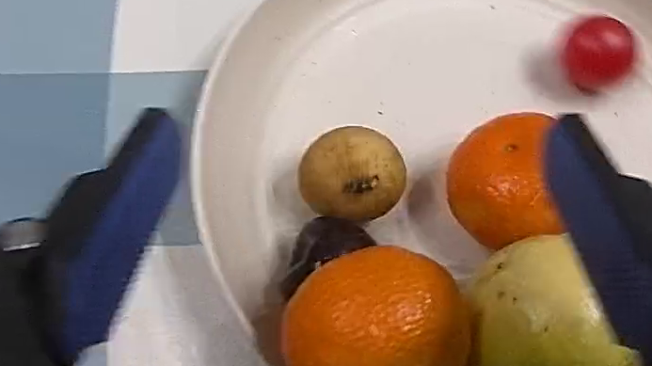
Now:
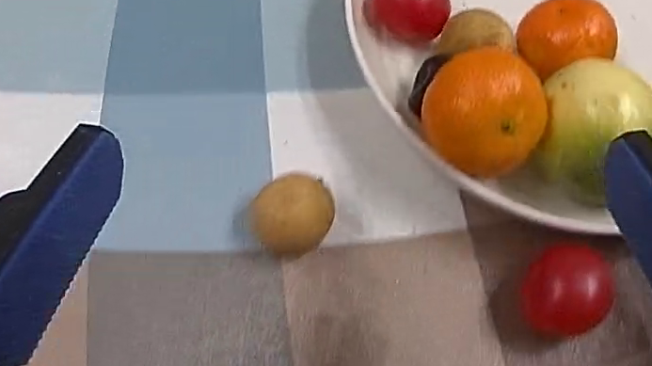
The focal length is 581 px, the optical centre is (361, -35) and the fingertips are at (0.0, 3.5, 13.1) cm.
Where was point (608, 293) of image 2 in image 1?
out of view
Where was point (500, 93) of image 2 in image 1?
[391, 343]
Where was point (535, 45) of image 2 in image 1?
[472, 199]
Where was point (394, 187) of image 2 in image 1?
out of view
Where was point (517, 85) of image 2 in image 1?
[422, 315]
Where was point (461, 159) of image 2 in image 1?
out of view
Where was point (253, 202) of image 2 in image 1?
out of view
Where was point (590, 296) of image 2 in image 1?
out of view
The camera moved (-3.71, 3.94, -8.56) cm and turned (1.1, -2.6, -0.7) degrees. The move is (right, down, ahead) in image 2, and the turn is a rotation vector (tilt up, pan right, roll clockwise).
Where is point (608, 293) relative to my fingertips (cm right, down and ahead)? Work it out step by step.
Match in image 1: out of view, so can't triangulate
Depth ≈ 16.7 cm
Right of the camera ≈ 8.7 cm
Down from the camera ≈ 11.6 cm
Offset = (right, down, depth) - fingertips = (8.7, 11.6, 16.7) - (0.0, 3.5, 13.1) = (8.7, 8.1, 3.6) cm
Is that point where the fingertips would close? no
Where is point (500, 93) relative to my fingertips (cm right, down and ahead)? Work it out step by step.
Match in image 1: (391, 343)
Lens distortion: too large to triangulate
Depth ≈ 19.1 cm
Right of the camera ≈ 4.7 cm
Down from the camera ≈ 4.4 cm
Offset = (right, down, depth) - fingertips = (4.7, 4.4, 19.1) - (0.0, 3.5, 13.1) = (4.7, 0.9, 6.0) cm
Is that point where the fingertips would close? no
